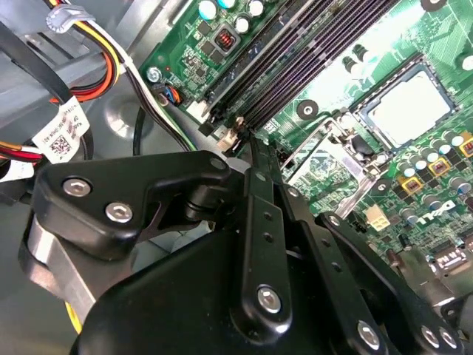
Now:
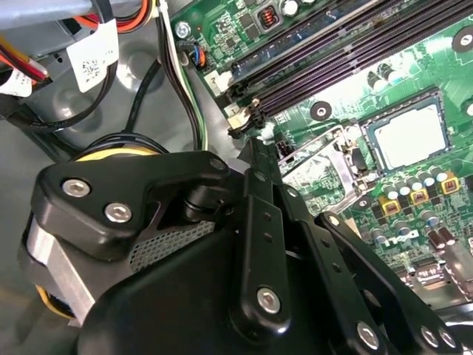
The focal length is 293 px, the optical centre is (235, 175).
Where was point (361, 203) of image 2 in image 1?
[380, 187]
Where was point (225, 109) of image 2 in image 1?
[215, 133]
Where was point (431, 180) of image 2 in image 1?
[447, 146]
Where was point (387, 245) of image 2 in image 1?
[423, 222]
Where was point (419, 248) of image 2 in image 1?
[460, 218]
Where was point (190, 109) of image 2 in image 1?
[181, 141]
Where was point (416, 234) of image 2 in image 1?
[452, 205]
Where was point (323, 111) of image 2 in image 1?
[309, 109]
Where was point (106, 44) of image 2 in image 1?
[73, 120]
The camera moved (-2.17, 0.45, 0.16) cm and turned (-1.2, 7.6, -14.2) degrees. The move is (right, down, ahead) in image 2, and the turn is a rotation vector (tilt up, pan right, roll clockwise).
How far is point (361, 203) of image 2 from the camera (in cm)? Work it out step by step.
Match in image 1: (380, 187)
Lens distortion: small
Without the rotation = (380, 187) rotated by (1.2, -7.6, 14.2) degrees = (328, 209)
Parallax in x = 328 - 361 = -33 px
Pixels from centre = 328 - 235 = 93 px
Depth = (focal length · move right - pixels from centre · move ahead) / parallax = (293 · (-2.17) - 93 · 0.16) / (-33) = (-635.81 - 14.88) / (-33) = -650.69 / (-33) = 19.7 cm
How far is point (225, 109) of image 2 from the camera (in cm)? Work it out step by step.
Match in image 1: (215, 133)
Lens distortion: small
Without the rotation = (215, 133) rotated by (1.2, -7.6, 14.2) degrees = (188, 118)
Parallax in x = 188 - 225 = -37 px
Pixels from centre = 188 - 235 = -47 px
Depth = (focal length · move right - pixels from centre · move ahead) / parallax = (293 · (-2.17) - (-47) · 0.16) / (-37) = (-635.81 - (-7.52)) / (-37) = -628.29 / (-37) = 17.0 cm
